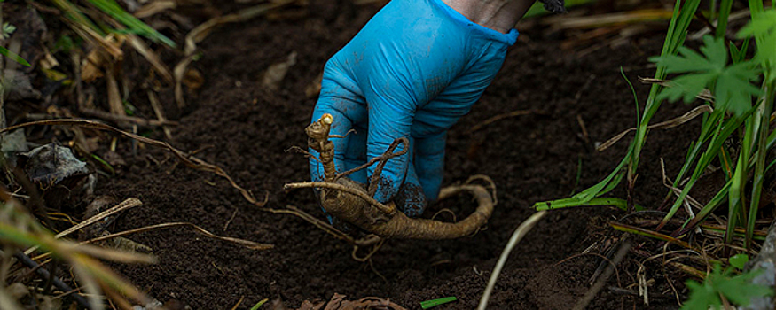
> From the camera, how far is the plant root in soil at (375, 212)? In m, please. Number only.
0.521
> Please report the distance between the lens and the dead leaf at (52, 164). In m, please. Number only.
0.527
